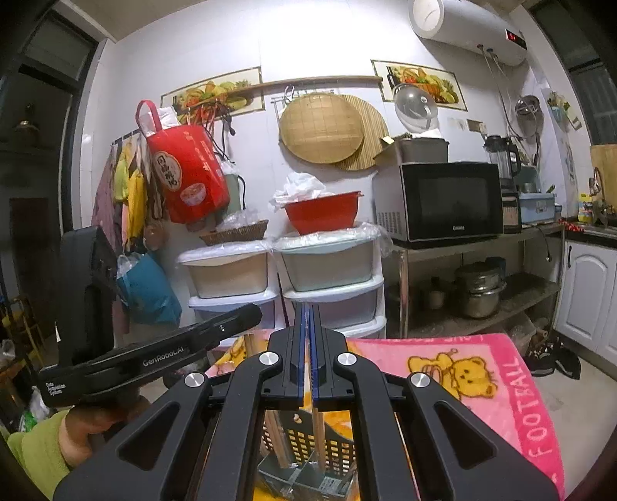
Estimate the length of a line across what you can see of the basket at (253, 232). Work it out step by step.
Actual size ≈ 23.1 cm
Opposite edges: (203, 241), (266, 228)
Size in the image = sqrt((266 - 203)^2 + (241 - 228)^2) = 64 px
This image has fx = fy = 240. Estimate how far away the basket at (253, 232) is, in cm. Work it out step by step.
Distance = focal length * actual size / size in the image = 240 * 23.1 / 64 = 86.6 cm
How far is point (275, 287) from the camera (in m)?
0.82
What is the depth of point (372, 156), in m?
1.00
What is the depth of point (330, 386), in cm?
7.2
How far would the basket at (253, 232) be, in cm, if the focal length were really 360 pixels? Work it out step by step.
Distance = focal length * actual size / size in the image = 360 * 23.1 / 64 = 129.9 cm
